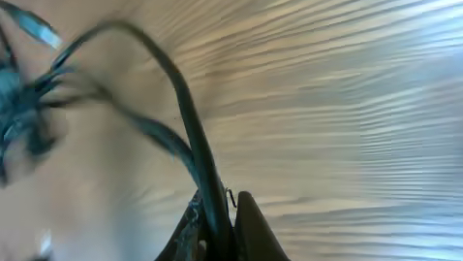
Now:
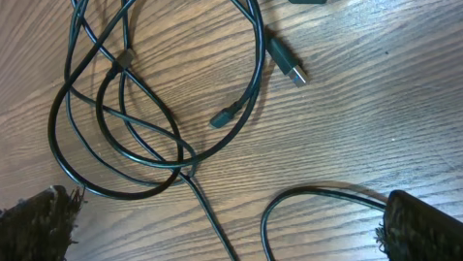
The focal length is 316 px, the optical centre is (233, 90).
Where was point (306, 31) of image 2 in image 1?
[337, 56]
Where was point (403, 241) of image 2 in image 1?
on the gripper
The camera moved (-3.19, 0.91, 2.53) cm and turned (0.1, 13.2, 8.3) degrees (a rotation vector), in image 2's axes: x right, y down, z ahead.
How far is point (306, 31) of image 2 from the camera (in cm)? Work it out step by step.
Match in image 1: (337, 56)
Lens distortion: small
Without the rotation = (337, 56) rotated by (-0.1, -13.2, -8.3) degrees = (255, 49)
Disparity in x = 255 - 306 = -51 px
Pixels from centre = 255 - 233 = 22 px
Depth = (focal length · move right - pixels from centre · move ahead) / disparity = (316 · (-3.19) - 22 · 2.53) / (-51) = (-1008.04 - 55.66) / (-51) = -1063.7 / (-51) = 20.9 cm
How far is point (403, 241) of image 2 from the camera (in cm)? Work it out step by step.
Match in image 1: it moves with the camera, so can't triangulate
Depth ≈ 8.6 cm
